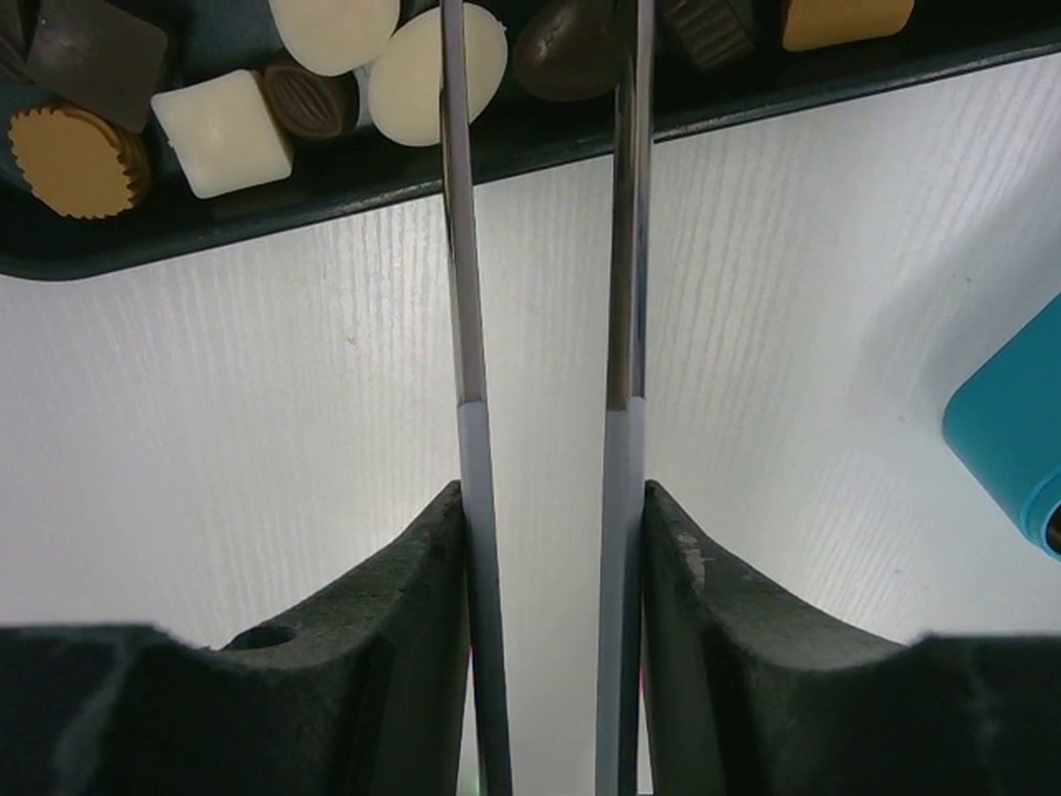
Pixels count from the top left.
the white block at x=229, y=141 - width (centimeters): 3
